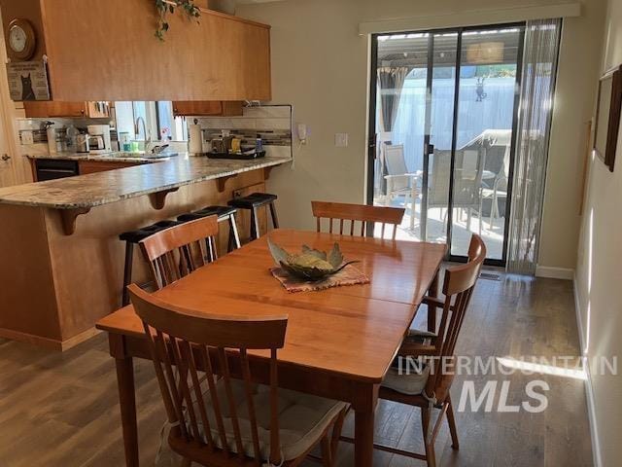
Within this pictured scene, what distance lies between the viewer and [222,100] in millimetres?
4680

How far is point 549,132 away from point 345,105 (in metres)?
1.82

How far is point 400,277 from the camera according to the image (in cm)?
205

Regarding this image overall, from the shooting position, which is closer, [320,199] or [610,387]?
[610,387]

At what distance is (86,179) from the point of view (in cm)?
368

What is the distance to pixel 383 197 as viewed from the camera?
16.6ft

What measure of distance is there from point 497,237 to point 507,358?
1973 millimetres

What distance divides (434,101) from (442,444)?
10.7 ft

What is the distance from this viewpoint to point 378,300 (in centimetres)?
182

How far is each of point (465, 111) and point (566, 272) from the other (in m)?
1.64

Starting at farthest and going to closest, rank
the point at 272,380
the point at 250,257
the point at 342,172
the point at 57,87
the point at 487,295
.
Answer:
the point at 342,172, the point at 487,295, the point at 57,87, the point at 250,257, the point at 272,380

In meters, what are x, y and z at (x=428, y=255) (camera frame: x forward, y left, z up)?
(2.36, -0.54, -0.10)

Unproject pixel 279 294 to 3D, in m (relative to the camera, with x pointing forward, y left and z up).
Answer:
(1.87, 0.12, -0.22)

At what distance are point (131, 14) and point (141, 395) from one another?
2561mm

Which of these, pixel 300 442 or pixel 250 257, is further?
pixel 250 257

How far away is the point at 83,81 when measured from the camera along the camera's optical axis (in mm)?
3227

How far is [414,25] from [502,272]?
2.29 m

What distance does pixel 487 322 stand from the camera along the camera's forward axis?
11.3 feet

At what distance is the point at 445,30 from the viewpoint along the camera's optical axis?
446cm

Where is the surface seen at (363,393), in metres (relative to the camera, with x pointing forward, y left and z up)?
(1.37, -0.14, -0.43)

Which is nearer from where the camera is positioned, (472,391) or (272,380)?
(272,380)

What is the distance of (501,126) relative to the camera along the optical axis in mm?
4453

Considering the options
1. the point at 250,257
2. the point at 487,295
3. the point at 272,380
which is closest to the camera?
the point at 272,380
